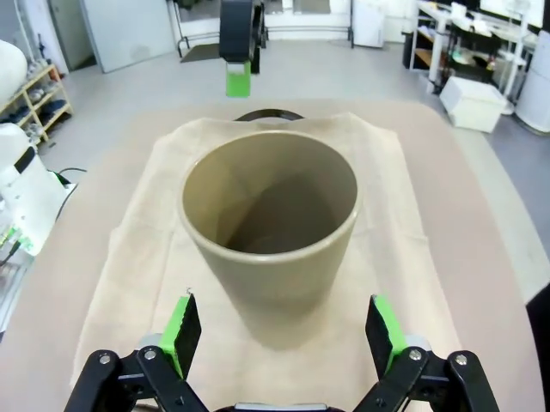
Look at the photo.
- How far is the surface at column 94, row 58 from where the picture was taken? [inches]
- 155.9 in
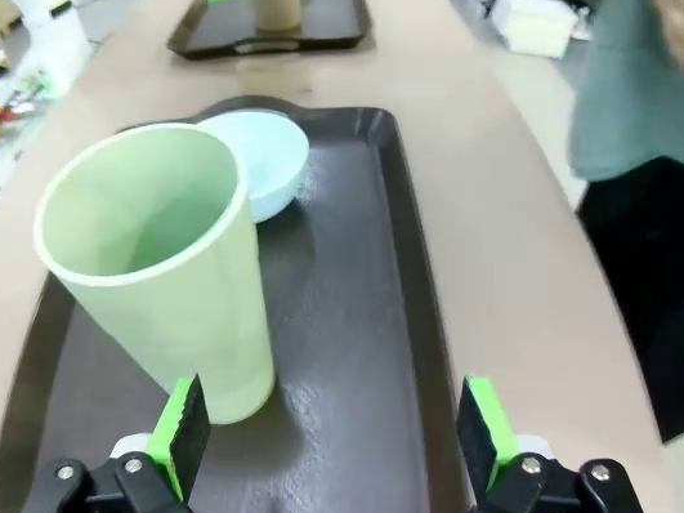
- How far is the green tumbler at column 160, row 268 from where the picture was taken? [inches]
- 5.5 in
